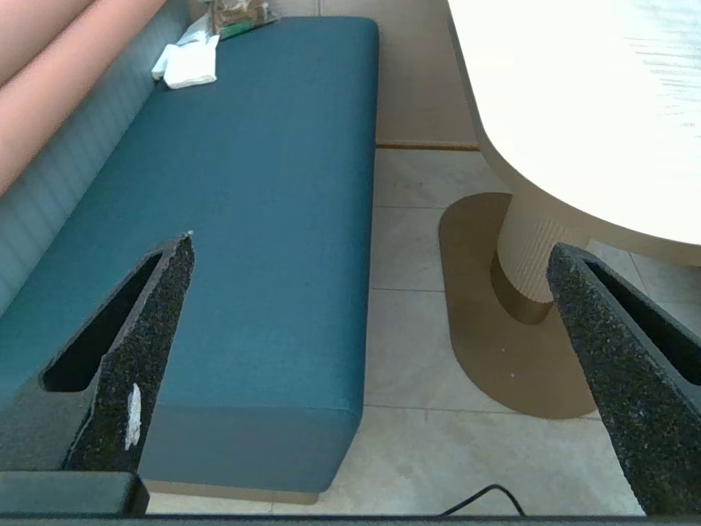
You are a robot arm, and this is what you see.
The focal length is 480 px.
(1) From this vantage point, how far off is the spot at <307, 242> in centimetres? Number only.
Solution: 70.2
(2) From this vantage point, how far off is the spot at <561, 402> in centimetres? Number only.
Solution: 102.3
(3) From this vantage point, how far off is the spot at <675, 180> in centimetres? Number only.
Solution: 38.6
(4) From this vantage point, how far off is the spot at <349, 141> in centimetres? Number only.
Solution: 88.5
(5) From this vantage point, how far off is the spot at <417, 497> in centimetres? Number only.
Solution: 89.9
